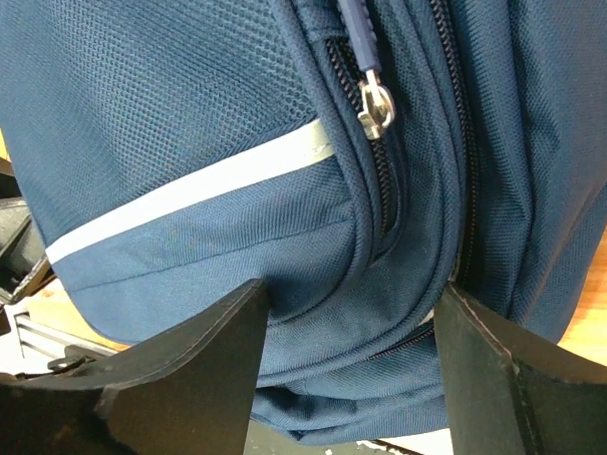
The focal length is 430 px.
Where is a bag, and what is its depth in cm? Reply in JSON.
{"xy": [216, 170], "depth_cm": 12.3}
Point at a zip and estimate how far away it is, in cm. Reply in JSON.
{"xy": [354, 59], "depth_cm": 10.0}
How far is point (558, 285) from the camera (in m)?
0.15
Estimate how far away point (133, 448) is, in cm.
6.0
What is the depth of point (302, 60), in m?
0.10
